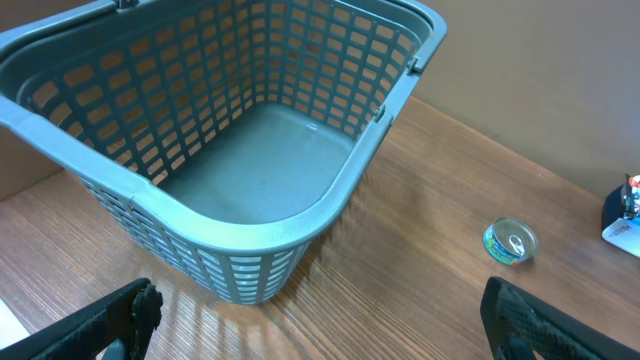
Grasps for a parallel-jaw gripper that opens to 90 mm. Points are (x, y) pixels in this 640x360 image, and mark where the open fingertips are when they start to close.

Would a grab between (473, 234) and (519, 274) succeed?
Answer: No

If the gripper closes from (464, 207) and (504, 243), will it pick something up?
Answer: No

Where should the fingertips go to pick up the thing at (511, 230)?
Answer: [[485, 223], [528, 265]]

